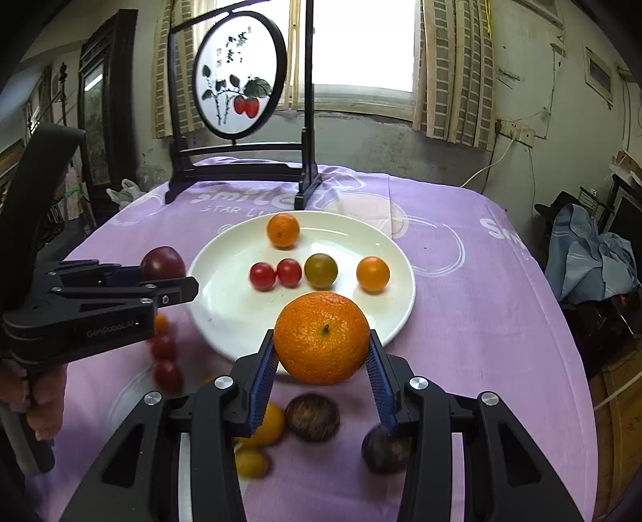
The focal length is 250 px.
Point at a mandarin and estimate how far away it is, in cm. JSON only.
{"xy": [322, 332], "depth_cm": 9.9}
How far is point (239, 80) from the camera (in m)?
0.35
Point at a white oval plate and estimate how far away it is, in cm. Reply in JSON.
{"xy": [232, 314], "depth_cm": 24.9}
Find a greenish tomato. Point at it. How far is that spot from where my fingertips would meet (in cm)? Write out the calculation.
Where the fingertips would meet: at (324, 341), depth ≈ 12.9 cm
Greenish tomato: at (319, 269), depth ≈ 26.5 cm
Forward = object depth − fingertip depth = 26.5 − 12.9 = 13.6 cm
Right of the fingertips ≈ -0.4 cm
Down from the fingertips ≈ -4.1 cm
Total distance = √(forward² + right² + down²) = √(13.6² + (-0.4)² + (-4.1)²) = 14.2 cm
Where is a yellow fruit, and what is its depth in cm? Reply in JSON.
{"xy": [271, 430], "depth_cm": 14.7}
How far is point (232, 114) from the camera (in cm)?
41.4
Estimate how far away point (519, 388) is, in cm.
17.0
